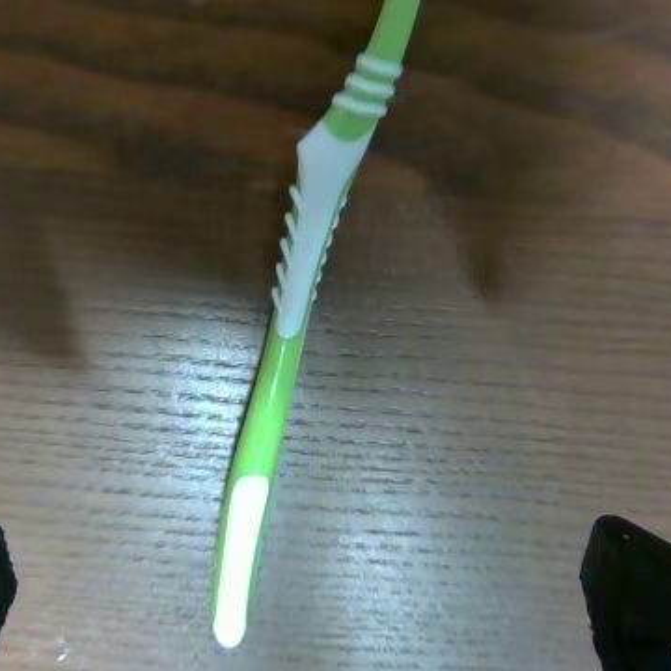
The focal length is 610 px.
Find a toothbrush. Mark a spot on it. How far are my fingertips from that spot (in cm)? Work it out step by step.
Where the fingertips would meet: pixel (276, 551), depth ~ 9.5 cm
Toothbrush: pixel (334, 146), depth ~ 10.3 cm
Forward = object depth - fingertip depth = 10.3 - 9.5 = 0.8 cm
Right of the fingertips ~ 1.0 cm
Down from the fingertips ~ -6.6 cm
Total distance = sqrt(forward**2 + right**2 + down**2) = sqrt(0.8**2 + 1.0**2 + (-6.6)**2) = 6.7 cm
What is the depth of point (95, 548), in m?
0.144
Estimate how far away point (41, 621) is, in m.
0.151
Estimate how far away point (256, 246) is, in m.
0.120
